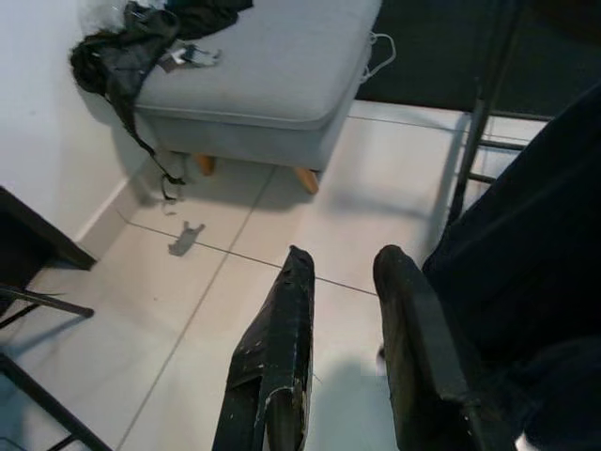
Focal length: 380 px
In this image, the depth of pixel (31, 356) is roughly 90.1 cm.
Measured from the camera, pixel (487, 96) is 75.9 cm away.
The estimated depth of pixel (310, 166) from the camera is 86.7 cm.
